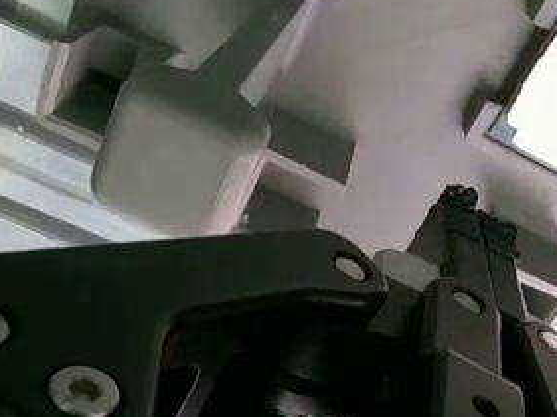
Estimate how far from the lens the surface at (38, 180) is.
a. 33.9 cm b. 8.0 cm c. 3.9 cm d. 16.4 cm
a.
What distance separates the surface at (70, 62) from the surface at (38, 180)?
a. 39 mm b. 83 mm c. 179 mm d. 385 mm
b.
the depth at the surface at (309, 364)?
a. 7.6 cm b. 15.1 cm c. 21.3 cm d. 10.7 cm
d.
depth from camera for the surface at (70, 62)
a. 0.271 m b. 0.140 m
a.
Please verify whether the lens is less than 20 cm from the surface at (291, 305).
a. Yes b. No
a.
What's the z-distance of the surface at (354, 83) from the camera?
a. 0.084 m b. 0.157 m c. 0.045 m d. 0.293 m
d.
